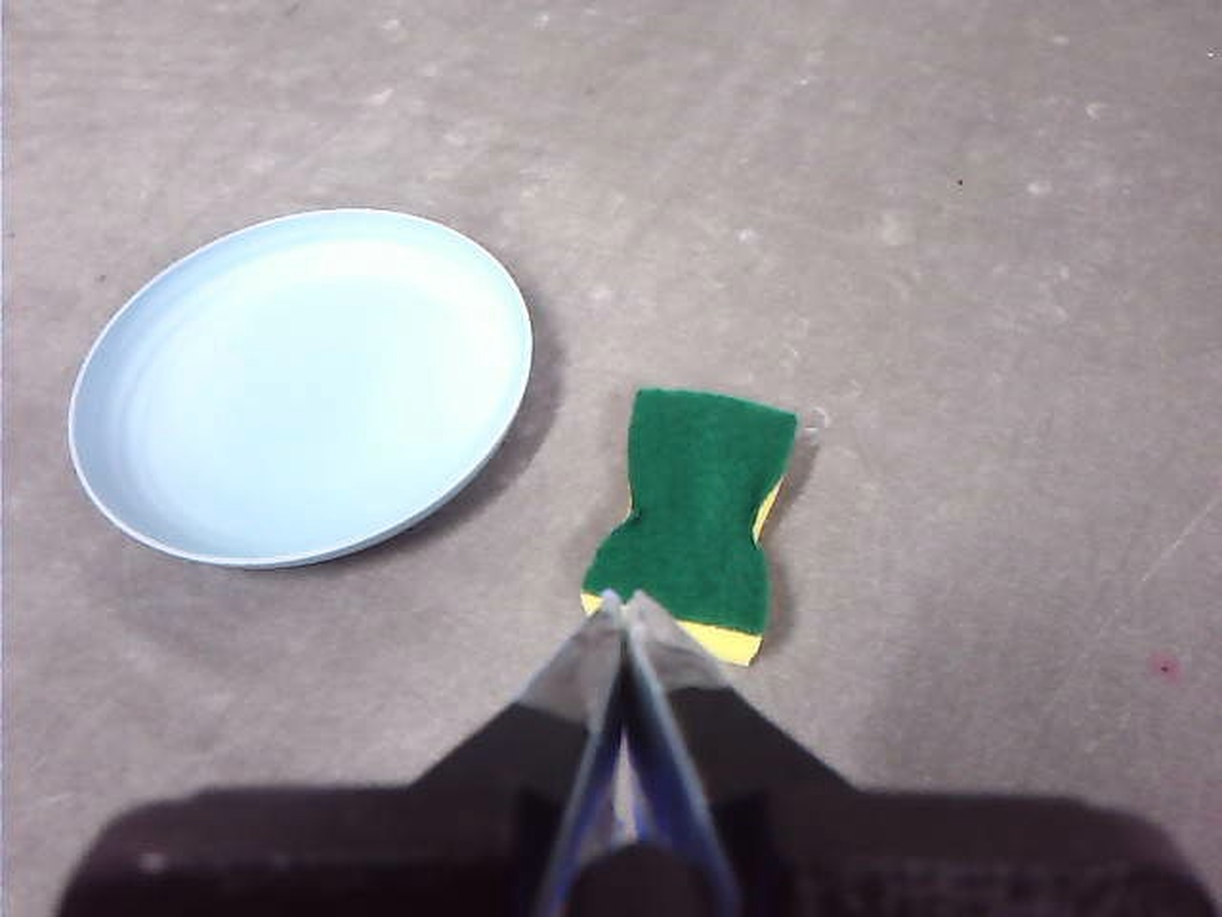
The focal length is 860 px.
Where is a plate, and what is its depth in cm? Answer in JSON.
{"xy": [312, 381], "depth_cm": 39.9}
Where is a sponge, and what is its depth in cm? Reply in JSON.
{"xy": [707, 453], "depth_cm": 33.6}
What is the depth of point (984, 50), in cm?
54.1
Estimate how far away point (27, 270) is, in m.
0.461
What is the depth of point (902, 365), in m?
0.403
